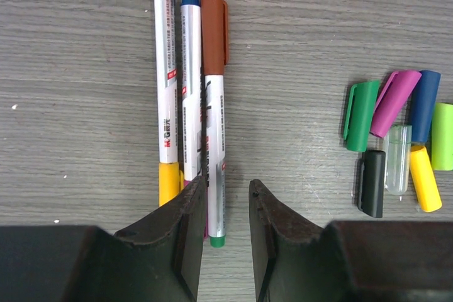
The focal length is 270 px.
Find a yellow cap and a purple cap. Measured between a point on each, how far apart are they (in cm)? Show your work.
Yellow cap: at (428, 194), depth ≈ 16.8 cm
Purple cap: at (402, 82), depth ≈ 15.4 cm
Difference across the image ≈ 7.1 cm
Depth difference = 16.8 - 15.4 = 1.4 cm
Distance = √(difference across the image² + depth difference²) = √(7.1² + 1.4²) = 7.2 cm
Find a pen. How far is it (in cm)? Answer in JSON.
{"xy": [214, 34], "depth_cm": 14.0}
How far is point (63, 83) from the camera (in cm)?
14.7
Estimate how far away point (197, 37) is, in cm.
14.0
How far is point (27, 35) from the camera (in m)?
0.141
